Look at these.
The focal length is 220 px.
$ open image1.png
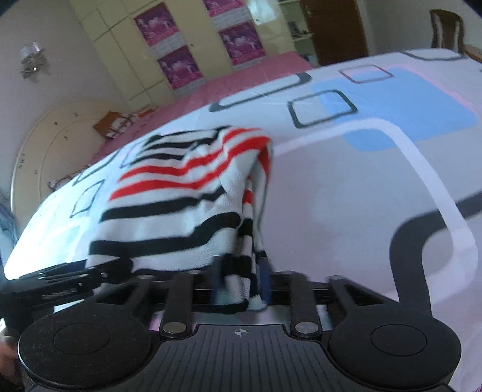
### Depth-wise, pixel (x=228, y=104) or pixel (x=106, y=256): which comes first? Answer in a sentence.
The nearer to the camera, of pixel (x=228, y=104) and pixel (x=106, y=256), is pixel (x=106, y=256).

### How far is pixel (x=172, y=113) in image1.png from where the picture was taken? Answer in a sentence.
Measured from the camera, pixel (x=172, y=113) in image1.png is 163.1 cm away.

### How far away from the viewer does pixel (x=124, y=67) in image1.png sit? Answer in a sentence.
Pixel (x=124, y=67) in image1.png lies at roughly 196.2 cm from the camera.

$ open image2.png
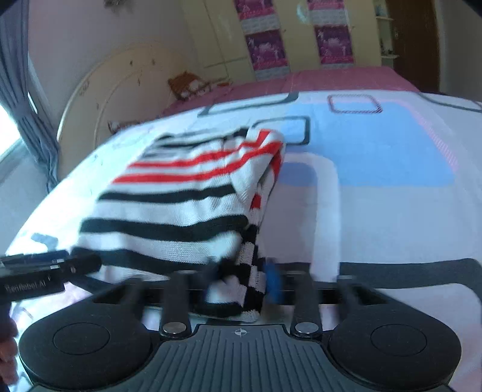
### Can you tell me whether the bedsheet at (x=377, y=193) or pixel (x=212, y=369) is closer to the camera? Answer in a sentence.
Comparing the bedsheet at (x=377, y=193) and pixel (x=212, y=369), the smaller distance from the camera belongs to pixel (x=212, y=369).

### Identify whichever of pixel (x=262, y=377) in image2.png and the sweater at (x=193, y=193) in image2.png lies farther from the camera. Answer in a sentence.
In terms of distance to the camera, between pixel (x=262, y=377) in image2.png and the sweater at (x=193, y=193) in image2.png the larger belongs to the sweater at (x=193, y=193) in image2.png.

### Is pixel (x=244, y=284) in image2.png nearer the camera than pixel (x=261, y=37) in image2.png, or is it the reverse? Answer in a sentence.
Checking pixel (x=244, y=284) in image2.png against pixel (x=261, y=37) in image2.png, the one with less depth is pixel (x=244, y=284) in image2.png.

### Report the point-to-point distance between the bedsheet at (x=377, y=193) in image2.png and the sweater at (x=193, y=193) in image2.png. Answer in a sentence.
The bedsheet at (x=377, y=193) in image2.png and the sweater at (x=193, y=193) in image2.png sit about 17.2 cm from each other.

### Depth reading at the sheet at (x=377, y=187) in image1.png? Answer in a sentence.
The sheet at (x=377, y=187) in image1.png sits 19.7 cm from the camera.

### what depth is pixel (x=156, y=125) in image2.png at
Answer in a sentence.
Pixel (x=156, y=125) in image2.png is at a depth of 55.5 cm.

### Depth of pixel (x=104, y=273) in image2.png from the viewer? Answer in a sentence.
The depth at pixel (x=104, y=273) in image2.png is 14.7 cm.

